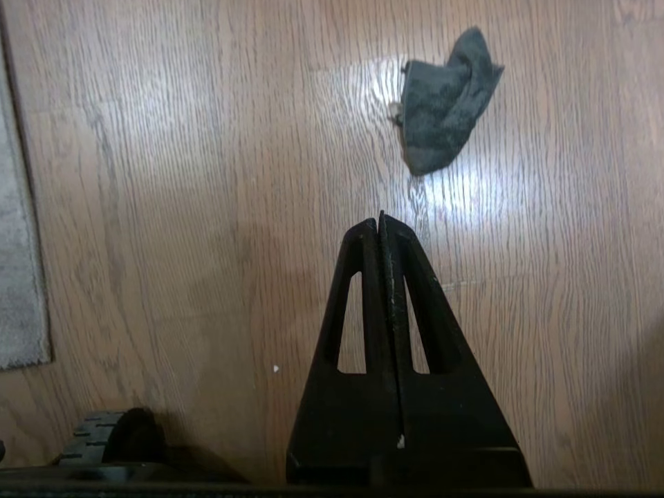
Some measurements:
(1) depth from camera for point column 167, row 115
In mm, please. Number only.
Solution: 585
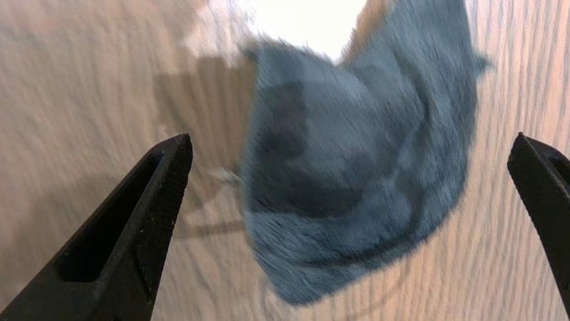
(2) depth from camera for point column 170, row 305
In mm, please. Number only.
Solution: 262
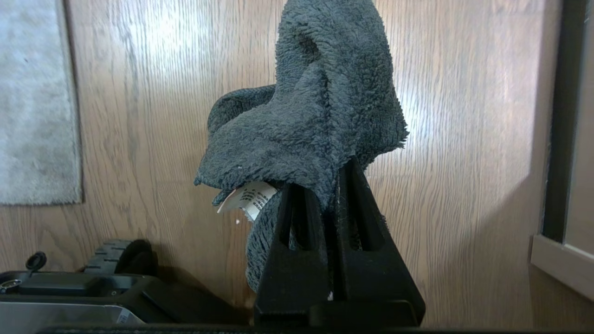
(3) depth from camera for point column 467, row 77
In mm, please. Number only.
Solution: 561
